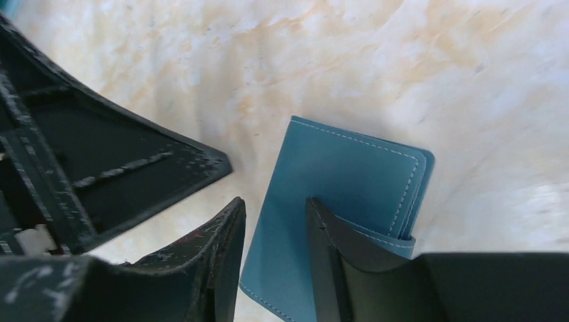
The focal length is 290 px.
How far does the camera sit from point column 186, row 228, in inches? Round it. about 8 inches
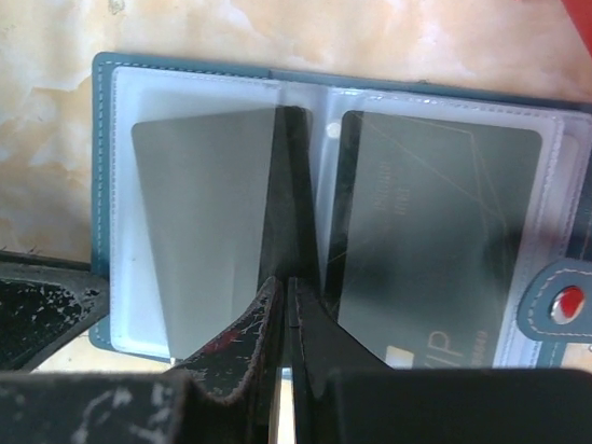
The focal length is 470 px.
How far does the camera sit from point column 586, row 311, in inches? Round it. about 5 inches
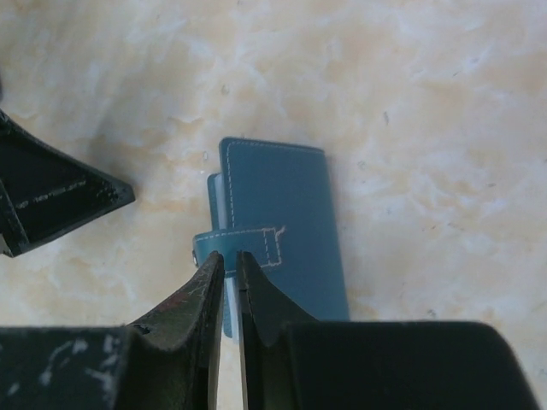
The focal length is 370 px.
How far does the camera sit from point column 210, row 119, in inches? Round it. about 10 inches
